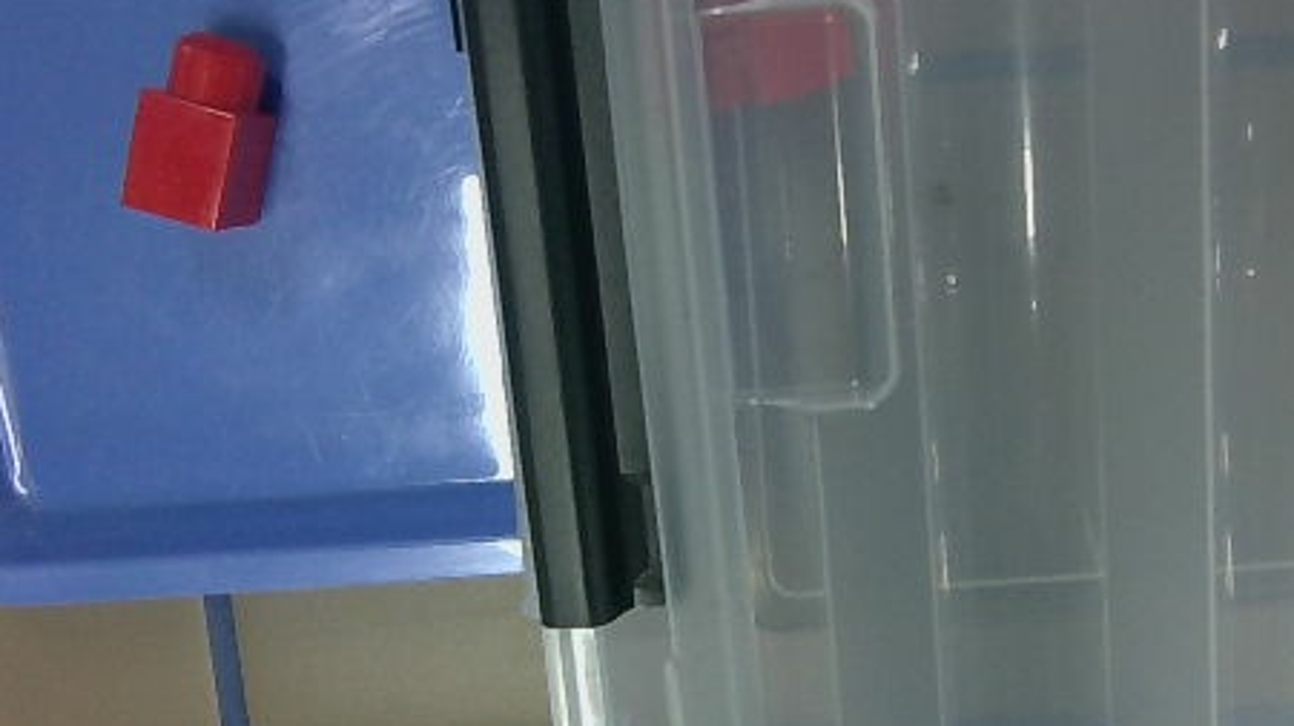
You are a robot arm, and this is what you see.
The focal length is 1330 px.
distance camera to the red block located at (199, 147): 40.9 cm
the red block located at (199, 147) major axis length: 5.8 cm
